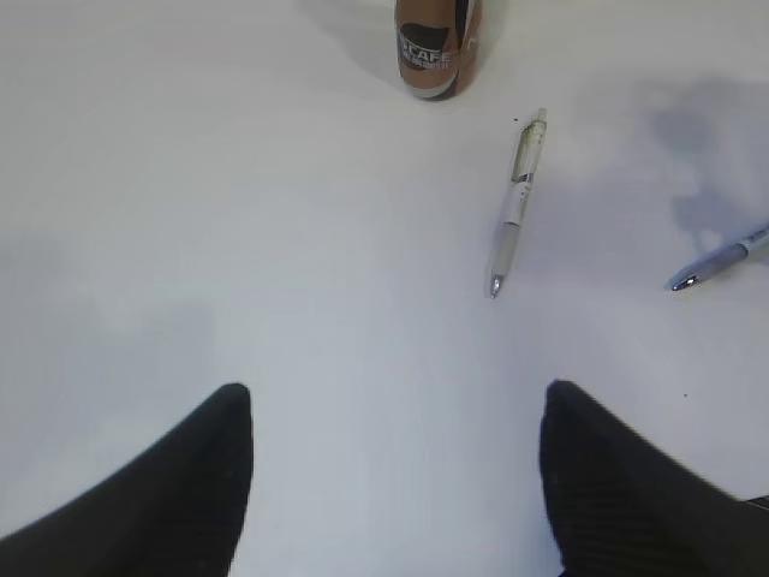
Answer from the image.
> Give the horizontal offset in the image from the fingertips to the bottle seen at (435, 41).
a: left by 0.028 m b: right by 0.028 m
b
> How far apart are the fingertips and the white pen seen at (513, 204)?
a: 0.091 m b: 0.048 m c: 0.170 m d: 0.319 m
d
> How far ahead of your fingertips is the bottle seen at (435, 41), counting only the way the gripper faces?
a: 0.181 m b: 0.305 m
b
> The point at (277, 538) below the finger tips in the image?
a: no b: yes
b
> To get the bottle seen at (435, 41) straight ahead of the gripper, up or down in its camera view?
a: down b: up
b
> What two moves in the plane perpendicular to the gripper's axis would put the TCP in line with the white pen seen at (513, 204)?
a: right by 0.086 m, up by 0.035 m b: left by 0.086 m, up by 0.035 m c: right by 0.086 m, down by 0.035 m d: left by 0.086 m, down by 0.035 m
c
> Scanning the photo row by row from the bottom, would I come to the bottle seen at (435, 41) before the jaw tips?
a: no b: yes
a
